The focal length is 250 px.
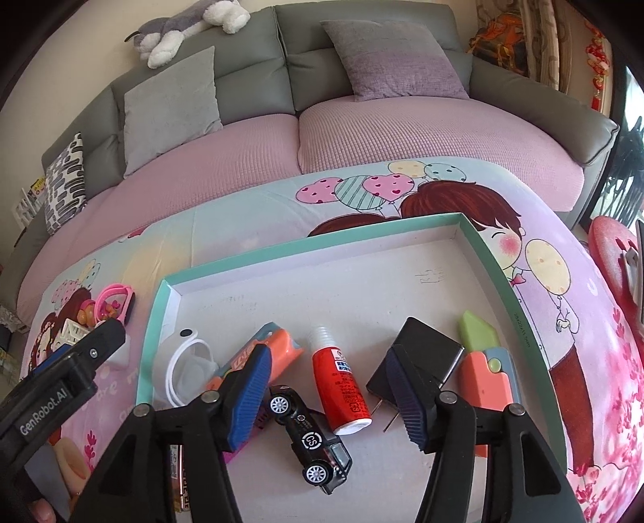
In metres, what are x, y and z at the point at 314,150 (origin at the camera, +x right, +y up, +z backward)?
(-0.022, 0.258, -0.426)

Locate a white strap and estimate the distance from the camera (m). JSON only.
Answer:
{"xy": [185, 362], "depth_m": 0.168}

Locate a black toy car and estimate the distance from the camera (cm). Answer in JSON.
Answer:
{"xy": [314, 439], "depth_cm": 11.3}

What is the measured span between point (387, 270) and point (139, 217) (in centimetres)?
48.9

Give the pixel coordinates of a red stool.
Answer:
[612, 250]

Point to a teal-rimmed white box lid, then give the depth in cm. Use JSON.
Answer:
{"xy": [322, 241], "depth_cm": 20.3}

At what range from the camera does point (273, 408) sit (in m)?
0.122

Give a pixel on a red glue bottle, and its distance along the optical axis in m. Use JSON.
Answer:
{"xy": [342, 386], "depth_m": 0.129}

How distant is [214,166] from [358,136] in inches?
11.62

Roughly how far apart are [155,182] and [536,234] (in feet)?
2.411

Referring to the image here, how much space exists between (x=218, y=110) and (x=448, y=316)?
2.900ft

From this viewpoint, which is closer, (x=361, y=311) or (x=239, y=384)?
(x=239, y=384)

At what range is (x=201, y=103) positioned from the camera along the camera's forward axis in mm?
553

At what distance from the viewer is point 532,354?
12.0 centimetres

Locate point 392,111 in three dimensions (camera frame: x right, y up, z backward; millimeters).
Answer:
(155, 408, -464)

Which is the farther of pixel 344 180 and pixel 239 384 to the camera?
pixel 344 180

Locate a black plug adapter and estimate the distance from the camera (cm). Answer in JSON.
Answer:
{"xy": [419, 358], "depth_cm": 13.0}

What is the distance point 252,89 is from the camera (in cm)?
62.9

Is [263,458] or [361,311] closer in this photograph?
[263,458]

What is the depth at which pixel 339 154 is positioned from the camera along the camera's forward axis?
390mm

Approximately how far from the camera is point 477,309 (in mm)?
167

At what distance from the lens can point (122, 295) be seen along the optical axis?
0.243 metres

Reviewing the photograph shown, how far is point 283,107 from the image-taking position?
0.700m
